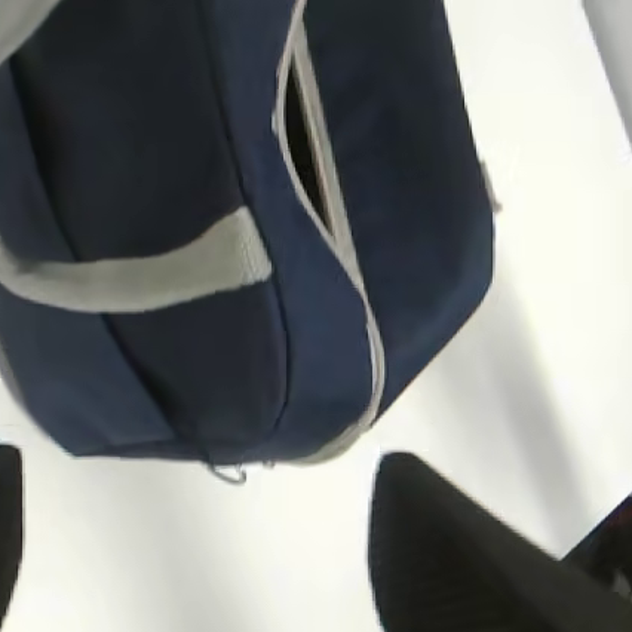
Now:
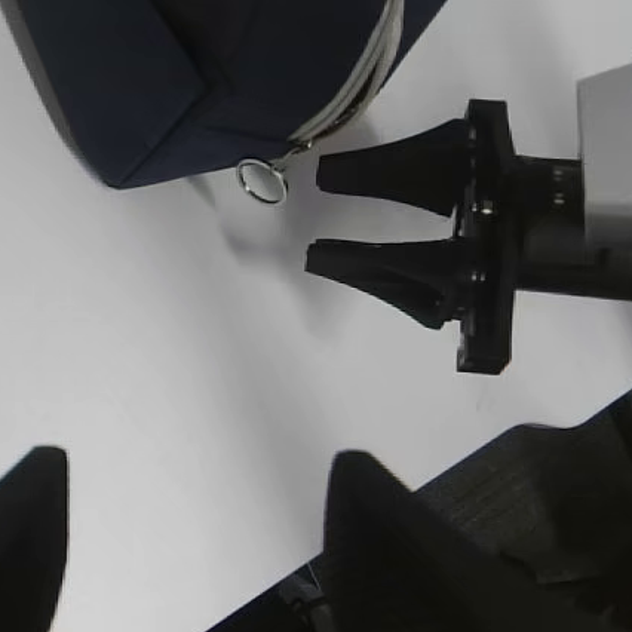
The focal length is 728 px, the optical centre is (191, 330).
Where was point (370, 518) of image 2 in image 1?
on the gripper
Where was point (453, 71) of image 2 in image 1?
hidden
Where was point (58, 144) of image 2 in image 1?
[6, 404]
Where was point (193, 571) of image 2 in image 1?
out of view
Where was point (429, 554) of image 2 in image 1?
on the gripper
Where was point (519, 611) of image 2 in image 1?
on the gripper
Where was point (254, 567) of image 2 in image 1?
out of view
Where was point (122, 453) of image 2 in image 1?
out of view
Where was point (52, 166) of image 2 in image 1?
out of view
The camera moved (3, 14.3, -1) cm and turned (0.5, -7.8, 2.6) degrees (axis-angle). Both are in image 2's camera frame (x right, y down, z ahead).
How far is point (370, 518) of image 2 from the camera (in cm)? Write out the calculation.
Same point in image 1: it moves with the camera, so can't triangulate
Depth ~ 9.8 cm
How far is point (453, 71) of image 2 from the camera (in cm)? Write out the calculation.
Same point in image 1: hidden, so can't triangulate
Depth ~ 49.9 cm
